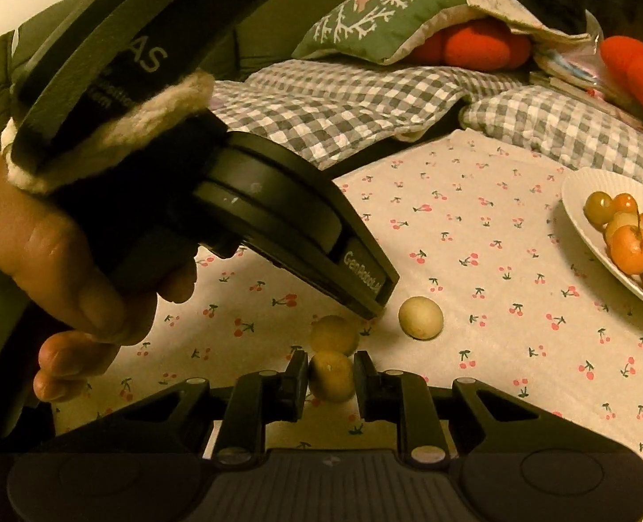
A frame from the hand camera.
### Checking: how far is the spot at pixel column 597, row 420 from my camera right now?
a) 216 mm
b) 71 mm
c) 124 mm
c) 124 mm

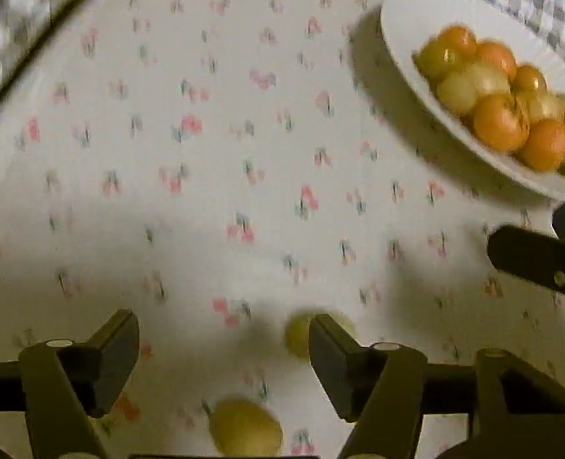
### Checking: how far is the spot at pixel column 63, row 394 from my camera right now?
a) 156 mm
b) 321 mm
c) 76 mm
c) 76 mm

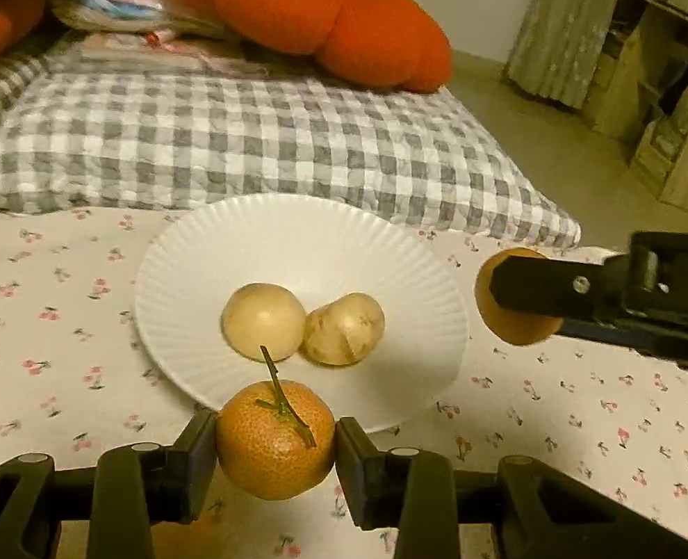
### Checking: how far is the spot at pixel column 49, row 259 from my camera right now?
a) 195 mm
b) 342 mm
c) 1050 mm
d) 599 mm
b) 342 mm

